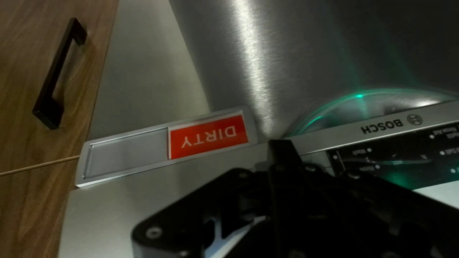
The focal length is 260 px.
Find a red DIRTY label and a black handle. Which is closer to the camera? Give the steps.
Red DIRTY label: at (195, 139), depth ≈ 25.7 cm
Black handle: at (48, 110), depth ≈ 32.5 cm
Depths: 25.7 < 32.5
Closer to the camera: red DIRTY label
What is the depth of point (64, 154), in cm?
30.5
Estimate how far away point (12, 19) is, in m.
0.559
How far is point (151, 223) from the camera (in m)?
0.088
